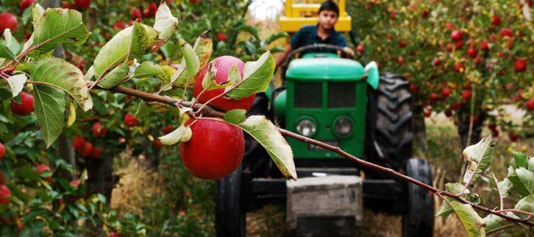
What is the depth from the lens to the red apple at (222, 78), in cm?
79.7
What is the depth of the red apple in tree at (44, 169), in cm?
261.5
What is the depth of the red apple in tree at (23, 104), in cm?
227.5
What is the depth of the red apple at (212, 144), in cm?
78.9
